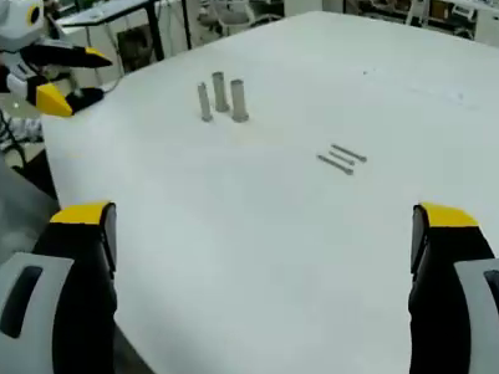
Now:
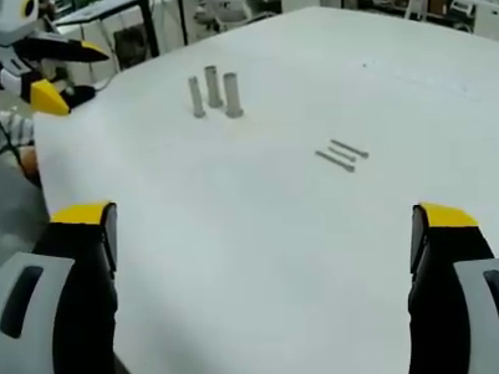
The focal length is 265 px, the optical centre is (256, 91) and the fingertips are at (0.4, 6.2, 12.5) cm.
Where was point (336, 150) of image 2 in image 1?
[336, 154]
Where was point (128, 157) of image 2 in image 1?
[136, 158]
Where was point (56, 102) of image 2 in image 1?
[60, 105]
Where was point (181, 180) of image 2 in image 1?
[188, 182]
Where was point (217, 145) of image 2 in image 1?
[221, 149]
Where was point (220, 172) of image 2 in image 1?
[227, 173]
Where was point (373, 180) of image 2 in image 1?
[372, 184]
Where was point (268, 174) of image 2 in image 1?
[272, 176]
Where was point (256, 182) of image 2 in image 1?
[262, 183]
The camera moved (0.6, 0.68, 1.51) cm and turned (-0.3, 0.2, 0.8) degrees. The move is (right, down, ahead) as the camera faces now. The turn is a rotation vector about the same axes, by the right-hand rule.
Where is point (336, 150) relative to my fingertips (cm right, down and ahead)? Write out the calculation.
Match in image 1: (336, 154)
Lens distortion: small
Without the rotation = (336, 154) rotated by (0.3, -0.2, -0.8) degrees = (336, 151)
Parallax in y = 151 − 150 = 1 px, too small to triangulate
Depth by eye ≈ 30.2 cm
Right of the camera ≈ 9.6 cm
Down from the camera ≈ 7.1 cm
From the fingertips = (right, down, depth) − fingertips = (9.6, 7.1, 30.2) − (0.4, 6.2, 12.5) = (9.2, 0.9, 17.7) cm
Is that point where the fingertips would close? no
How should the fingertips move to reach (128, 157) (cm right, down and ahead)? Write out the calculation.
Match in image 1: (136, 158)
Lens distortion: too large to triangulate
Depth by eye ≈ 31.6 cm
Right of the camera ≈ -17.0 cm
Down from the camera ≈ 8.8 cm
From the fingertips = (right, down, depth) − fingertips = (-17.0, 8.8, 31.6) − (0.4, 6.2, 12.5) = (-17.4, 2.6, 19.1) cm
Is that point where the fingertips would close? no
